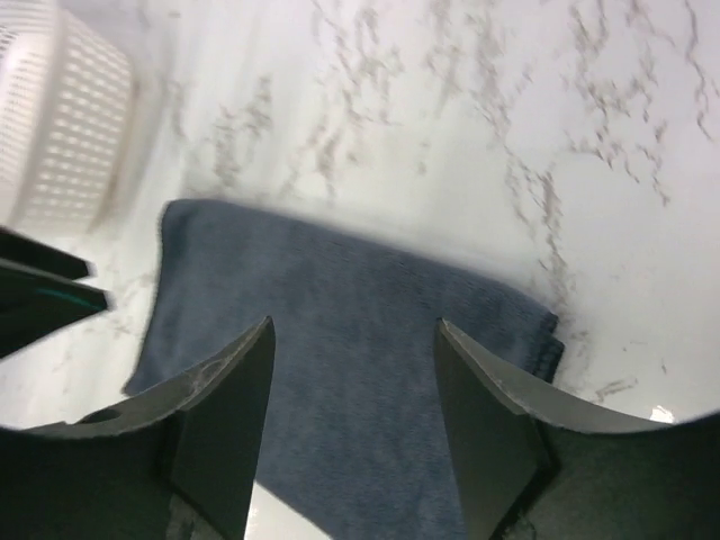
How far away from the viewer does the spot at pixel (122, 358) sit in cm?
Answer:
40.7 centimeters
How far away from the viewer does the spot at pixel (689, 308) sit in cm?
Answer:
19.7 centimeters
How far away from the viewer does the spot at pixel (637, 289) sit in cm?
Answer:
20.8 centimeters
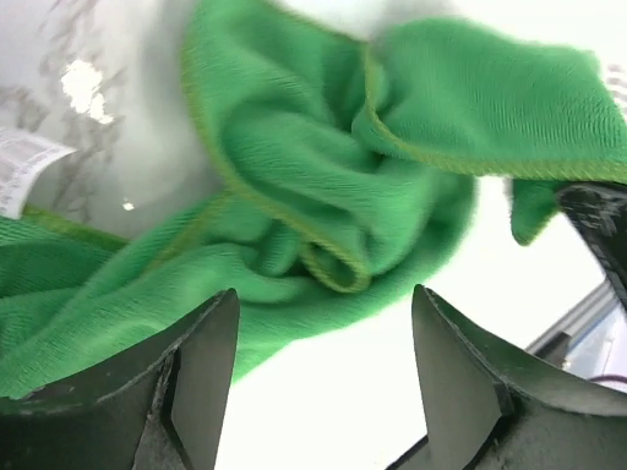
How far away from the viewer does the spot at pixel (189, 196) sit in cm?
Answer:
18.6 centimeters
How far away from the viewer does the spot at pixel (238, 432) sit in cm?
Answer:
24.9 centimeters
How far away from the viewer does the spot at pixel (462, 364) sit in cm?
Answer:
9.4 centimeters
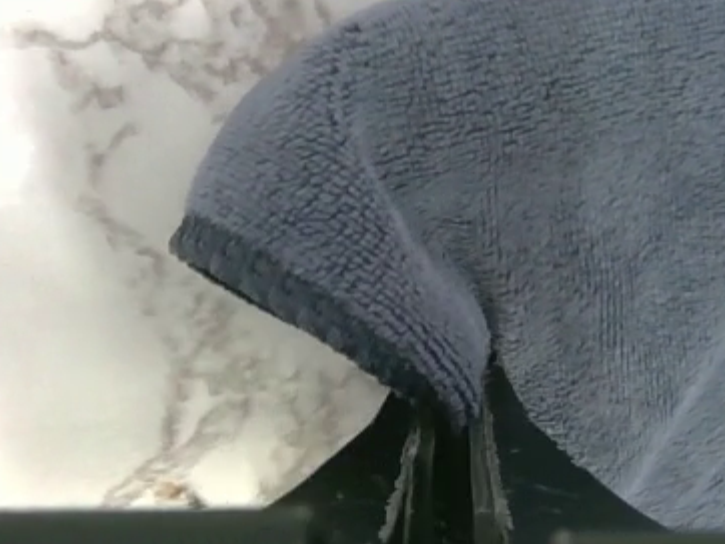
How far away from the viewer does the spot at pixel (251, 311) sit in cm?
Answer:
13.6 centimeters
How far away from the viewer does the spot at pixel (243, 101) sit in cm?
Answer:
11.5 centimeters
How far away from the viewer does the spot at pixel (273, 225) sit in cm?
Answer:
10.8 centimeters
